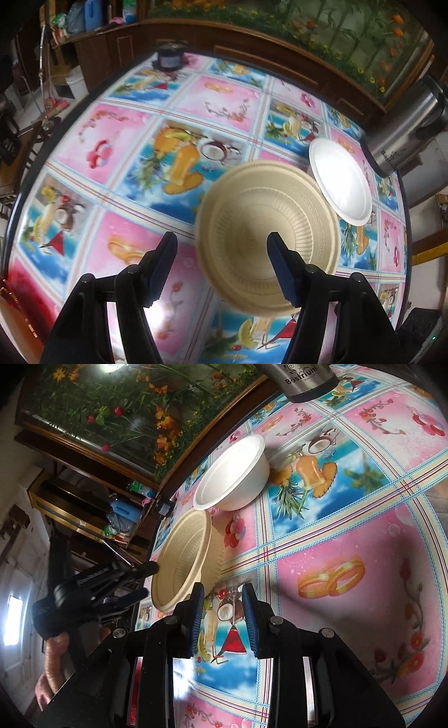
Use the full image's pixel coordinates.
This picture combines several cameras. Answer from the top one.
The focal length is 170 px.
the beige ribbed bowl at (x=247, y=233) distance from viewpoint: 6.9 inches
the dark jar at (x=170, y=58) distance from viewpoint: 10.1 inches
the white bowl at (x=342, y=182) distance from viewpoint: 8.8 inches
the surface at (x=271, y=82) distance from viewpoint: 12.8 inches
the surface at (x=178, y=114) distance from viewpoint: 9.2 inches
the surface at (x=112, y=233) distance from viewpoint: 6.0 inches
